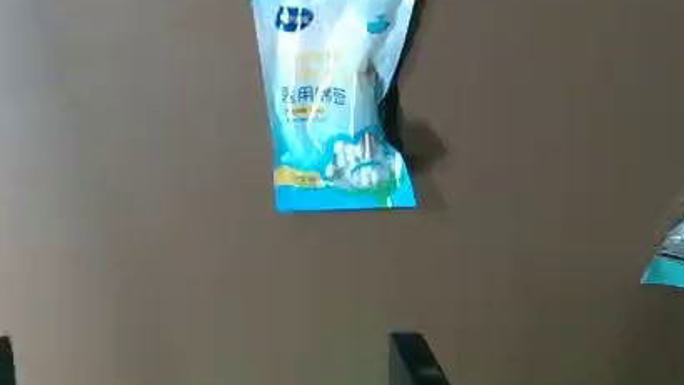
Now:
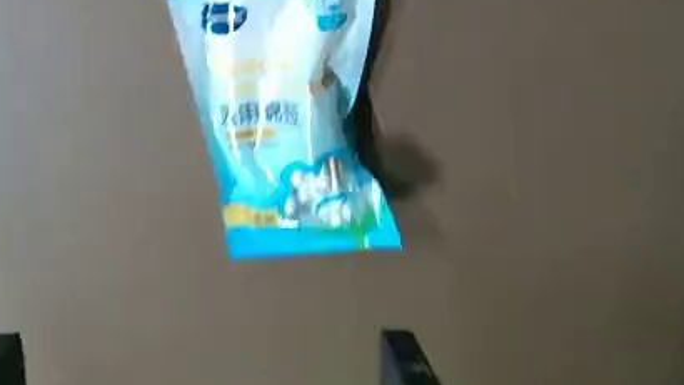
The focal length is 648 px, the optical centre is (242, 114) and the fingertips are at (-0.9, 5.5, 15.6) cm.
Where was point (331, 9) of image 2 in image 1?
[378, 17]
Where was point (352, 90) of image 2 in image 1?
[386, 83]
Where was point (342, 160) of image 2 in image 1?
[375, 135]
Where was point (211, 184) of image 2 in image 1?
[267, 149]
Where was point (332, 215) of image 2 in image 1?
[363, 179]
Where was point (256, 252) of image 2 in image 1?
[296, 206]
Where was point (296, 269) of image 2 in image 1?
[328, 221]
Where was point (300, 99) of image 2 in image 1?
[348, 85]
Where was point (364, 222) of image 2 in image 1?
[388, 186]
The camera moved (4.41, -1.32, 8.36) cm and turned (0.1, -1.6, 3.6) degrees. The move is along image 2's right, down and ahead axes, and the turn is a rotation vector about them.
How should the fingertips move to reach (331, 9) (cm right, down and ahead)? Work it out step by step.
Match in image 1: (378, 17)
Lens distortion: small
With the camera's turn undone = (378, 17) rotated by (-0.1, 1.6, -3.6) degrees = (391, 9)
Parallax in x = 391 - 331 = 60 px
Pixels from centre = 391 - 242 = 149 px
Depth = (focal length × move right - pixels from centre × move ahead) / parallax = (648 × 4.41 - 149 × 8.36) / 60 = (2857.68 - 1245.64) / 60 = 1612.04 / 60 = 26.9 cm
Right of the camera = (x - centre x) × depth / focal length = (331 - 242) × 26.9 / 648 = 3.7 cm
Down from the camera = (y - centre y) × depth / focal length = (9 - 114) × 26.9 / 648 = -4.4 cm
Offset = (right, down, depth) - fingertips = (3.7, -4.4, 26.9) - (-0.9, 5.5, 15.6) = (4.6, -9.9, 11.3) cm
Is that point where the fingertips would close? no
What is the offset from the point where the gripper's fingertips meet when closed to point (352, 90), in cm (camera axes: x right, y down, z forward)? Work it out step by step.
Match in image 1: (386, 83)
Lens distortion: small
With the camera's turn undone = (386, 83) rotated by (-0.1, 1.6, -3.6) degrees = (403, 74)
Parallax in x = 403 - 352 = 51 px
Pixels from centre = 403 - 242 = 161 px
Depth = (focal length × move right - pixels from centre × move ahead) / parallax = (648 × 4.41 - 161 × 8.36) / 51 = (2857.68 - 1345.96) / 51 = 1511.72 / 51 = 29.6 cm
Right of the camera = (x - centre x) × depth / focal length = (352 - 242) × 29.6 / 648 = 5.0 cm
Down from the camera = (y - centre y) × depth / focal length = (90 - 114) × 29.6 / 648 = -1.1 cm
Offset = (right, down, depth) - fingertips = (5.0, -1.1, 29.6) - (-0.9, 5.5, 15.6) = (5.9, -6.6, 14.0) cm
Is that point where the fingertips would close? no
